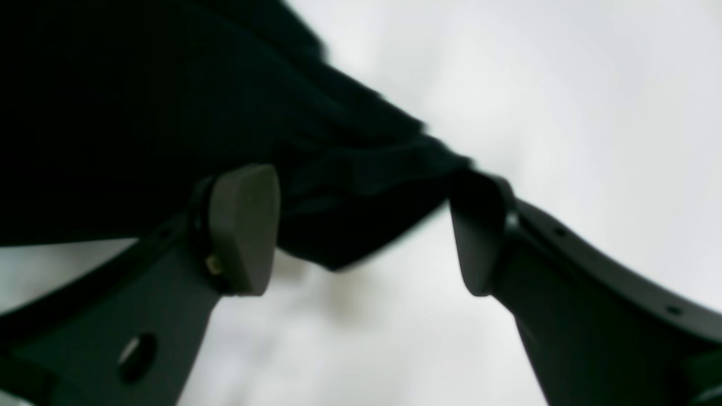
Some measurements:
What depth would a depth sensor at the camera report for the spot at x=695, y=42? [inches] 8.7
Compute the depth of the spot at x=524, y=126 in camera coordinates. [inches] 8.0
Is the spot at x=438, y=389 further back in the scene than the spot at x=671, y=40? No
